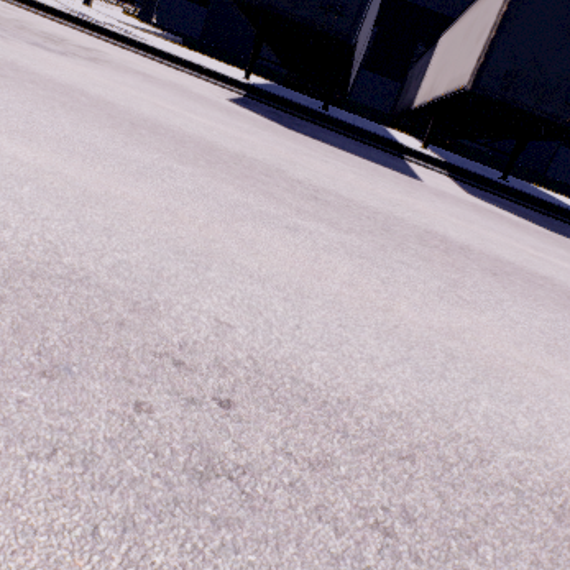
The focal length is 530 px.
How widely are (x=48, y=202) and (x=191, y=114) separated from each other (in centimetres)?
452

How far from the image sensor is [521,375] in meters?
2.95

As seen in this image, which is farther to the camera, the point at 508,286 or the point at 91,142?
the point at 508,286

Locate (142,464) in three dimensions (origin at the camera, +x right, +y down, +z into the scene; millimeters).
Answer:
(-376, 458, 1448)

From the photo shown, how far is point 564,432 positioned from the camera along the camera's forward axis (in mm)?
2528

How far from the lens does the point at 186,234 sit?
297 centimetres

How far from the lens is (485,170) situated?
1483cm

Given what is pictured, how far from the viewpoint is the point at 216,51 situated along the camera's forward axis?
81.0ft

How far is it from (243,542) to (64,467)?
0.47 m

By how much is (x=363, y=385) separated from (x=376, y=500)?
0.61 metres

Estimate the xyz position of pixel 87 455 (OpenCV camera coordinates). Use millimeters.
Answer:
(-504, 425, 1404)

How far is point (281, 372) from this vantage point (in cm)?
209

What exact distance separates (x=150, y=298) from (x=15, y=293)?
51 cm

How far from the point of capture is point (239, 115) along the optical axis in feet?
27.3

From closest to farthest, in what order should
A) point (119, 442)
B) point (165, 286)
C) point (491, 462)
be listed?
point (119, 442) < point (491, 462) < point (165, 286)

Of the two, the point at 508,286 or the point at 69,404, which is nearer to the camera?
the point at 69,404

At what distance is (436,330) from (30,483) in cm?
231

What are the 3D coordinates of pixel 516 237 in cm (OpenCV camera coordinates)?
(321, -70, 731)

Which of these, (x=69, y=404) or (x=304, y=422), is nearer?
(x=69, y=404)

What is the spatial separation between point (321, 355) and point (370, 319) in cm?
64

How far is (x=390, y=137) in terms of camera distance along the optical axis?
42.5ft

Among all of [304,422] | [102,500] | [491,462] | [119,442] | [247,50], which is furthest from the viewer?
[247,50]

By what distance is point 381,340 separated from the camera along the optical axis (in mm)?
2676
